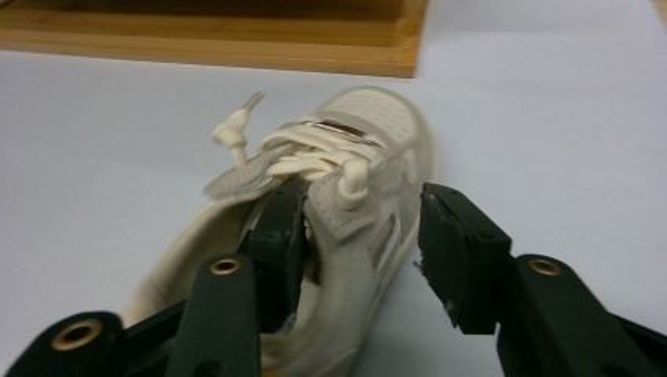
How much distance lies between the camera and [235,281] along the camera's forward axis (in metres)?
0.063

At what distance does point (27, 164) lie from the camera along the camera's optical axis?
0.218 meters

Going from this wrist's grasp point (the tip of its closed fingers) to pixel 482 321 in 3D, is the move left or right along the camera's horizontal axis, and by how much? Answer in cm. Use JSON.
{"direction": "right", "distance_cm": 2.4}

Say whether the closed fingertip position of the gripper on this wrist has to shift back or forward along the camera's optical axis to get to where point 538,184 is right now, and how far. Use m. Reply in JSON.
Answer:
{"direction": "forward", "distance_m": 0.054}

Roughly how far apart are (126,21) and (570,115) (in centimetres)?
36.6

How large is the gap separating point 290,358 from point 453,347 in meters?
0.069

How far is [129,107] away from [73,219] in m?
0.093

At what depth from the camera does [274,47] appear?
25.1 centimetres

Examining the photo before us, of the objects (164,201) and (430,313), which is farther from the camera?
(164,201)

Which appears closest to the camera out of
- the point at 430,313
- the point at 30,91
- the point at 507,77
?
the point at 430,313

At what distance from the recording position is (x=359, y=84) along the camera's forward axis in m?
0.228

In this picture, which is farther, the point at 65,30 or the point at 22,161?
the point at 65,30

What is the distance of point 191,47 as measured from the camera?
0.873ft

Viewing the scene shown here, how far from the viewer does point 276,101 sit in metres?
0.228

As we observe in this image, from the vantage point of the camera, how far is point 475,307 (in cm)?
7.3

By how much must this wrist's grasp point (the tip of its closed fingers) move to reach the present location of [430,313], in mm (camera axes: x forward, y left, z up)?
(23, -30, -43)

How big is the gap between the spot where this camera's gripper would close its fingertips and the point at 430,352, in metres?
0.064

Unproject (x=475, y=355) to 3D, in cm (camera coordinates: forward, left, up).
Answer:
(12.5, -5.3, -6.2)

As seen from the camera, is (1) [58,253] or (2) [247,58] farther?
(2) [247,58]

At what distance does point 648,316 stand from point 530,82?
141 millimetres

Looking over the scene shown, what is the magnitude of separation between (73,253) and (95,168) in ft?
0.195

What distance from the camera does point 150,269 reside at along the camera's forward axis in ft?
0.533

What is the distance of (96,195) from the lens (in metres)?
0.195

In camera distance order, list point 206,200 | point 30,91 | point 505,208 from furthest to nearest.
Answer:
point 30,91 → point 206,200 → point 505,208

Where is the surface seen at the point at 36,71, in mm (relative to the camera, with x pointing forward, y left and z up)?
(287, 250, 99)

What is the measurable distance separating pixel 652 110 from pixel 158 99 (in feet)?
1.005

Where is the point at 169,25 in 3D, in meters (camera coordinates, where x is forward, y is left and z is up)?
(0.300, 0.144, 0.143)
